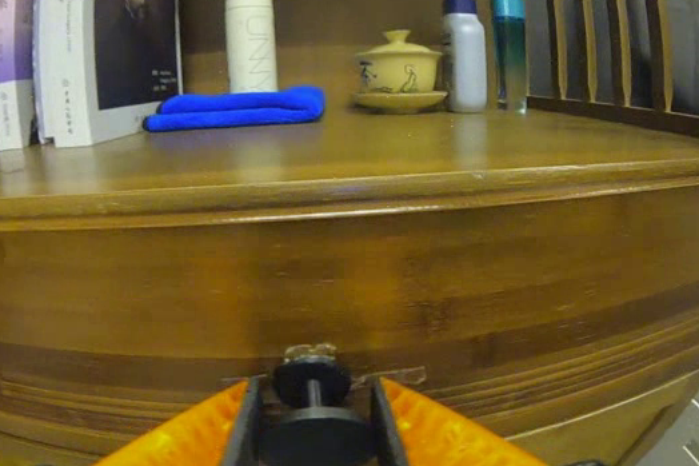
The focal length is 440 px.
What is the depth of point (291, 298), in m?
0.140
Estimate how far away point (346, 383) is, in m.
0.138
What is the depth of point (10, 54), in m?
0.276
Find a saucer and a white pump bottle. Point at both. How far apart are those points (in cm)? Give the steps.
Saucer: pixel (382, 100), depth: about 35.8 cm
White pump bottle: pixel (251, 38), depth: about 34.9 cm
Offset across the image: about 12.8 cm
Depth offset = 35.8 - 34.9 = 0.9 cm
Straight-line distance = sqrt(offset across the image^2 + depth offset^2) = sqrt(12.8^2 + 0.9^2) = 12.8 cm
